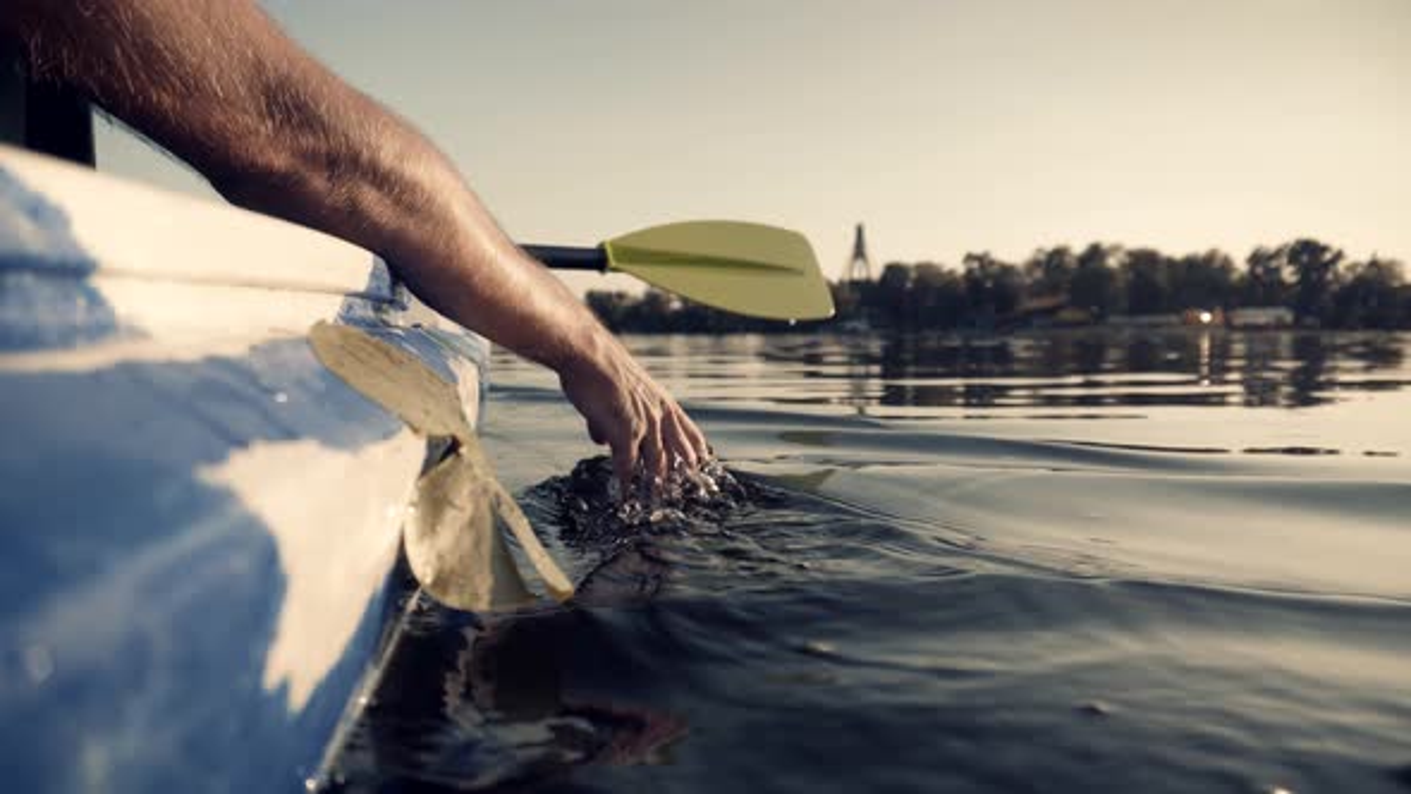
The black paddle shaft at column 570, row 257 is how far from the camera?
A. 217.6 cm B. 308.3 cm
A. 217.6 cm
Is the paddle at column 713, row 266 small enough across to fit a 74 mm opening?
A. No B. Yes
A. No
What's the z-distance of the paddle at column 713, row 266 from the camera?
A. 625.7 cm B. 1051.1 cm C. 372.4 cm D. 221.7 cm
D. 221.7 cm
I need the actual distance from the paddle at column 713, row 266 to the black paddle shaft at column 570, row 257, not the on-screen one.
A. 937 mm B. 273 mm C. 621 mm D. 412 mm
B. 273 mm
